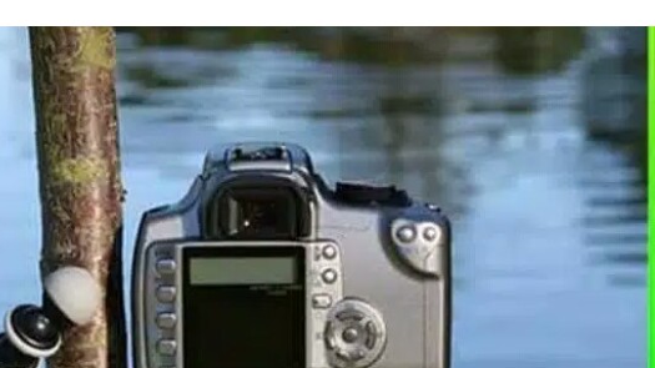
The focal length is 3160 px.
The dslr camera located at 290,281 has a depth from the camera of 1.26 m.
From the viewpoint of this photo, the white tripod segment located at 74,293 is 1.24 m away.
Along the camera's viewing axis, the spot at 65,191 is 1.26 m out.
